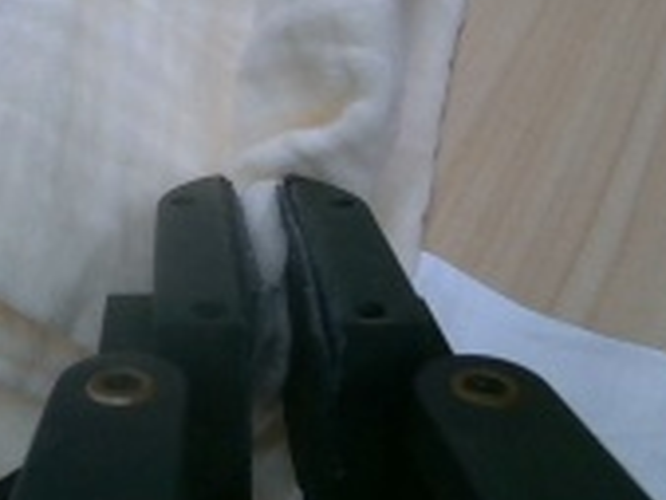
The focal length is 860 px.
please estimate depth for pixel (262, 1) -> Its depth is about 13.2 cm.
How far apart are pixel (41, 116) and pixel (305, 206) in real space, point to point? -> 3.7 cm or so.
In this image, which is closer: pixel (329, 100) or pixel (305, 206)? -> pixel (305, 206)
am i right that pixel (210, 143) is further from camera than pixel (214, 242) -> yep
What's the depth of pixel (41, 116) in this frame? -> Estimated at 10.4 cm.
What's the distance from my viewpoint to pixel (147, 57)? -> It's roughly 11.8 cm from the lens.
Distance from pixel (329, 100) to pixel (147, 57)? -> Roughly 2.6 cm.
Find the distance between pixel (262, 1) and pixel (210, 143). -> Straight line: 3.1 cm.
